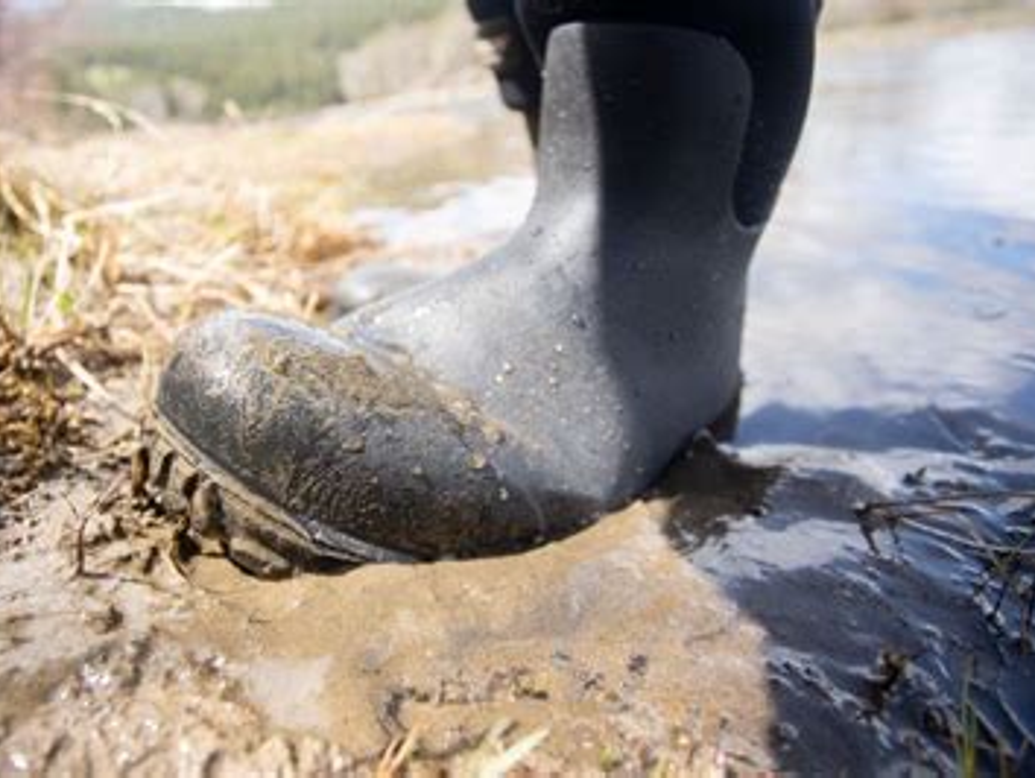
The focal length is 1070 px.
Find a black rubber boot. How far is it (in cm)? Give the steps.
Location: (495, 340)
Edge pixels: (226, 545), (747, 118)
Apparent span = sqrt((747 - 226)**2 + (545 - 118)**2) = 674 px
Physical span ~ 34.7 cm
Distance from the camera = focal length * physical span / apparent span = 1070 * 34.7 / 674 = 55.1 cm
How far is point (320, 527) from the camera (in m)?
0.47
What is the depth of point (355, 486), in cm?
46.7
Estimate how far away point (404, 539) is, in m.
0.48
